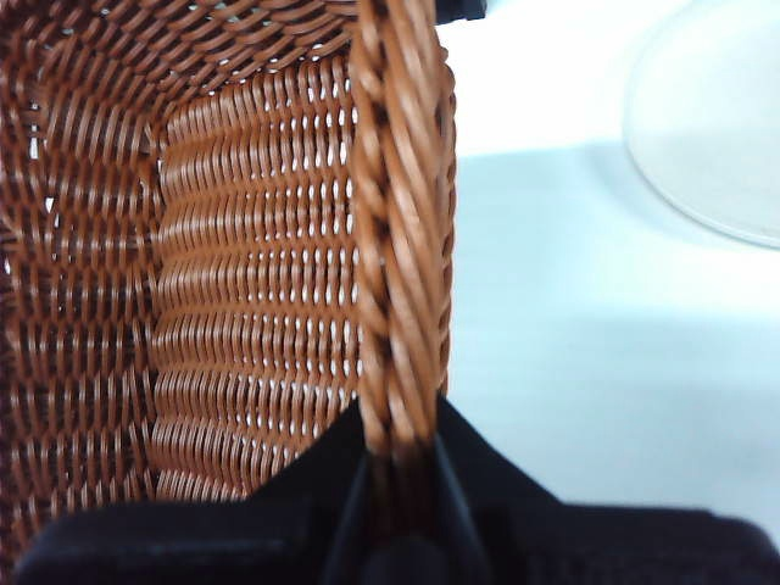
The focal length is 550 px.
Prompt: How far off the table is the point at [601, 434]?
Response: 0.0 centimetres

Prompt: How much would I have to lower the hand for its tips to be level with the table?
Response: 20.5 centimetres

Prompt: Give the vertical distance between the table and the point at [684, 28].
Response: 2.4 centimetres

